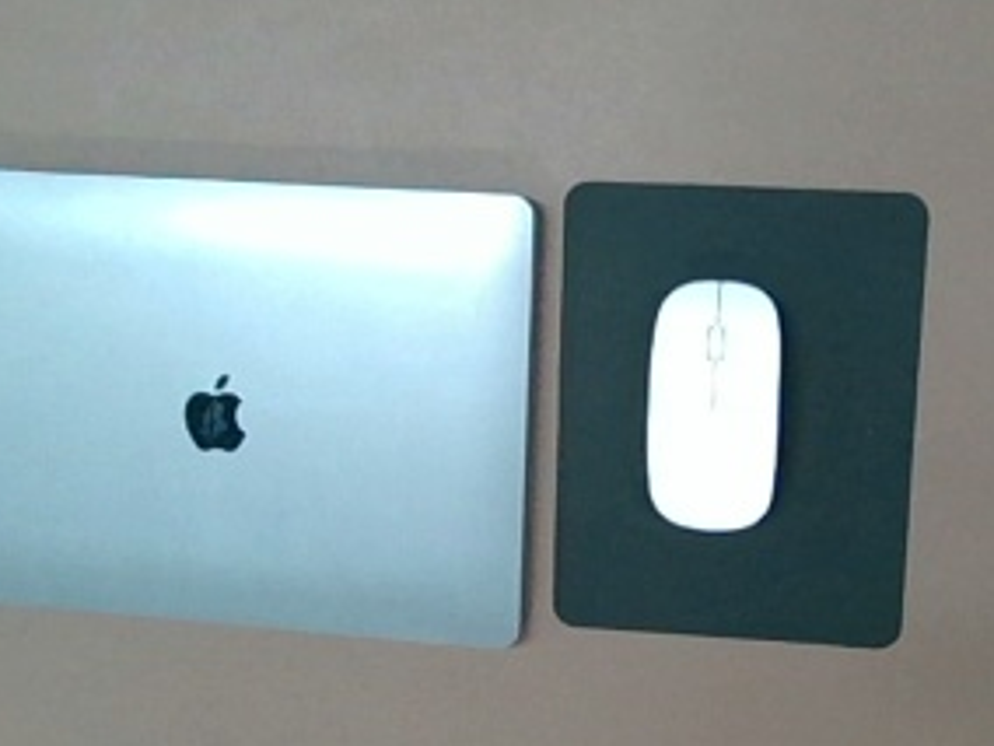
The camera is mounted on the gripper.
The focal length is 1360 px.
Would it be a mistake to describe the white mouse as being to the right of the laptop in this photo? No.
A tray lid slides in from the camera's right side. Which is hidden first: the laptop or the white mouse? The white mouse.
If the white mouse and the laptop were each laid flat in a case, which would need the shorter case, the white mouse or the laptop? The white mouse.
